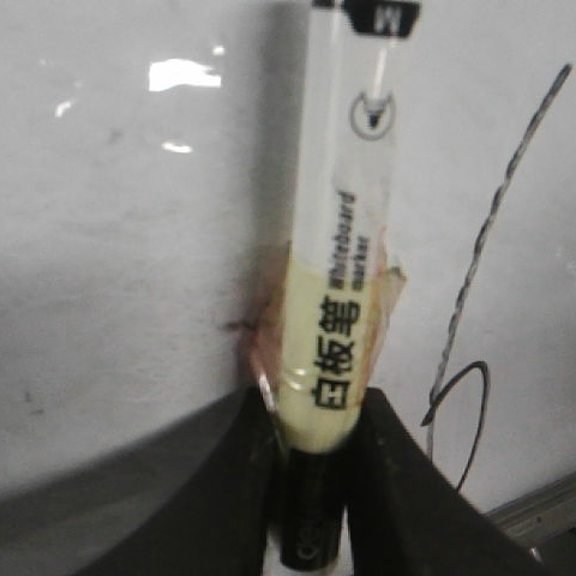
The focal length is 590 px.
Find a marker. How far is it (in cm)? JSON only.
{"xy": [357, 36], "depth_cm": 7.4}
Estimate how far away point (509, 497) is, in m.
0.177
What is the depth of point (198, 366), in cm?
10.8
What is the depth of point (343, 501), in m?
0.098
